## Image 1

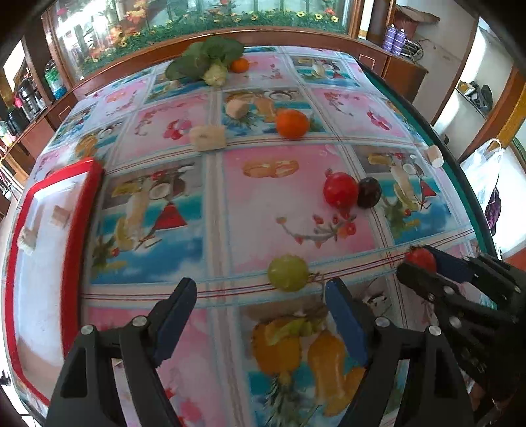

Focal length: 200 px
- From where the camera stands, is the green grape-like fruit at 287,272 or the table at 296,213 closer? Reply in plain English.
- The green grape-like fruit is in front.
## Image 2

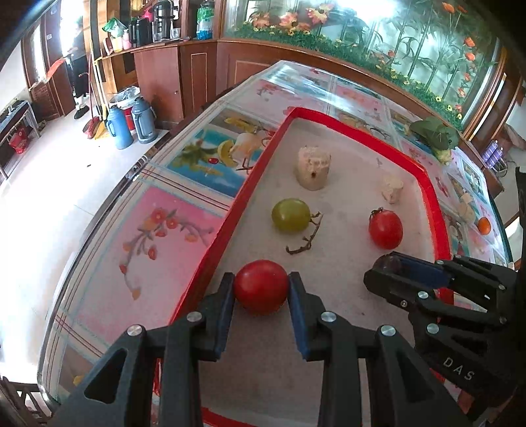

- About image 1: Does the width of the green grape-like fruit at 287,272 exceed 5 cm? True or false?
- false
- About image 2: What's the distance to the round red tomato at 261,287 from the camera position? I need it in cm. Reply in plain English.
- I'd estimate 10.0 cm.
